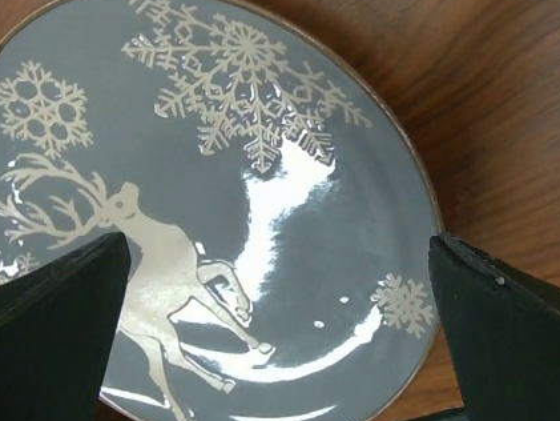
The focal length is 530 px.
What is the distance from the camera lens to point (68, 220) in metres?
0.240

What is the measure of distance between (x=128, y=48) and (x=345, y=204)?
0.321 ft

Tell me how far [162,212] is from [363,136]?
0.097m

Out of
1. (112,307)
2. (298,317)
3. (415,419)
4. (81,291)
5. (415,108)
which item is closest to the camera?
(81,291)

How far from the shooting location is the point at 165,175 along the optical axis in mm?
216

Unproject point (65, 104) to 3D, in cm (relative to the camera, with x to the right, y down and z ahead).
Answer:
(-8.7, -4.3, 21.0)

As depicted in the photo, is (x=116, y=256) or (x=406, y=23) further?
(x=406, y=23)

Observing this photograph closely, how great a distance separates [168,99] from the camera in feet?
0.646

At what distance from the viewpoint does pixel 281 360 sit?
0.238m

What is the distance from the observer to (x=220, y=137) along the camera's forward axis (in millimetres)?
199

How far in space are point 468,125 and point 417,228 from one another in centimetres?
4.3

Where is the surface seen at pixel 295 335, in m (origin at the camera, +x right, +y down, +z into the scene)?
(0.007, 0.053, 0.230)

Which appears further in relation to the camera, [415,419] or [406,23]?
[415,419]

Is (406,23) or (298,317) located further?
(298,317)

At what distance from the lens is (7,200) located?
238mm

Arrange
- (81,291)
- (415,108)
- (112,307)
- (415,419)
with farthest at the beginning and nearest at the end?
(415,419) > (415,108) > (112,307) > (81,291)

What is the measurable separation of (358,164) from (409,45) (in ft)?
0.149

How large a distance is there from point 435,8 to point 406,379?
13.8cm

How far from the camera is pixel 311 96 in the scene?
0.575ft

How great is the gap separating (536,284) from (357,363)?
0.127m

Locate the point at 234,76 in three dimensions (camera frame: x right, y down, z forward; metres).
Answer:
(-0.016, -0.047, 0.183)

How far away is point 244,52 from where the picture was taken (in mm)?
175

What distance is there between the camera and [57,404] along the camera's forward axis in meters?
0.106
